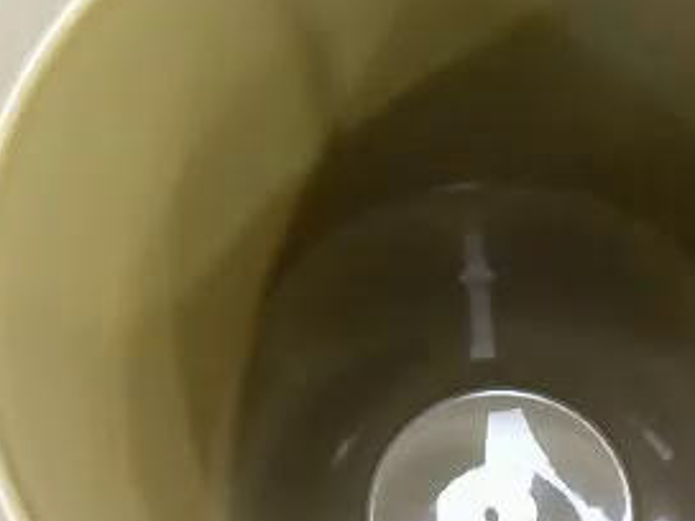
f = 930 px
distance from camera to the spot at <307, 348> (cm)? 15.4 cm
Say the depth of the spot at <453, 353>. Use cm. 16.2 cm
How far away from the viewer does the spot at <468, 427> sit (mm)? 161 mm
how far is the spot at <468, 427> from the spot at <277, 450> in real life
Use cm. 3.4 cm
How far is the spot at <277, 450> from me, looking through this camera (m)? 0.152 m
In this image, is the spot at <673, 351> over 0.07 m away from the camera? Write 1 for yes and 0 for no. 1
